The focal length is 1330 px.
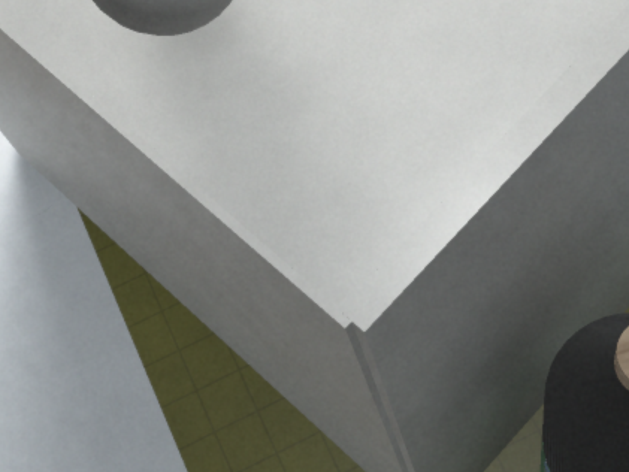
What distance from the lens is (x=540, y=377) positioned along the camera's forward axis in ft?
2.626

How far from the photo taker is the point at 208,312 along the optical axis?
0.839 metres

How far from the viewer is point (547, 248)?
0.607m

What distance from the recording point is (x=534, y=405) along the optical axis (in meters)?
0.848

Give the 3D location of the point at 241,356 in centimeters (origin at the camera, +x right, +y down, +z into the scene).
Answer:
(-4.9, 8.1, 90.5)

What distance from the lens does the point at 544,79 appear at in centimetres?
50.4

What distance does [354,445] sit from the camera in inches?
31.17

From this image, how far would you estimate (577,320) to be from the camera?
77.6 centimetres

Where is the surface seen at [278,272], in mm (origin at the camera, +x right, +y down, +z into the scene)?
(-13, 14, 494)

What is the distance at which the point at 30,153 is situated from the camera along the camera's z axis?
91.4cm

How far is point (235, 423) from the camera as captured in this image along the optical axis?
897 millimetres
